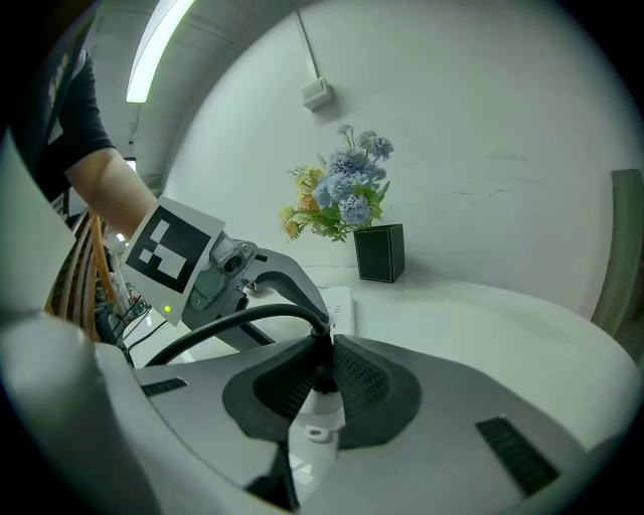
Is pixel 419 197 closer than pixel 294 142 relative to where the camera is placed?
Yes

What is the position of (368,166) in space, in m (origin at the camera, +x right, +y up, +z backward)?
(0.068, 0.140, -0.206)

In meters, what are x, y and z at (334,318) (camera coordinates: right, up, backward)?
(0.013, -0.079, -0.192)

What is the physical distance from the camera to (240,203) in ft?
2.37

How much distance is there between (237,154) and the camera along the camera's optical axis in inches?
25.54

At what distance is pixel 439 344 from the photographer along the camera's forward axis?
141 mm

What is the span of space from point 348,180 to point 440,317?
0.24m

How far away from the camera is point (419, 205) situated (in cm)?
35.5

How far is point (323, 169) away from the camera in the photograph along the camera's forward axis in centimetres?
32.9

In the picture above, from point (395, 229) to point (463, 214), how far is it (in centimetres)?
20.3

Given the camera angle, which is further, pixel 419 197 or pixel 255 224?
pixel 255 224

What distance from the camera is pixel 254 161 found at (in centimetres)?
60.1

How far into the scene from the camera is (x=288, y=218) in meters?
0.31

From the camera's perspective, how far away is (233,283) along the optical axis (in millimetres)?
136

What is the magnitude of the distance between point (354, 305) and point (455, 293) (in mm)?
196

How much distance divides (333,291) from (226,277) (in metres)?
0.18

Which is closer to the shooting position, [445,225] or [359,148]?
[359,148]

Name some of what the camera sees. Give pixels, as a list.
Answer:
- cord (234,318)
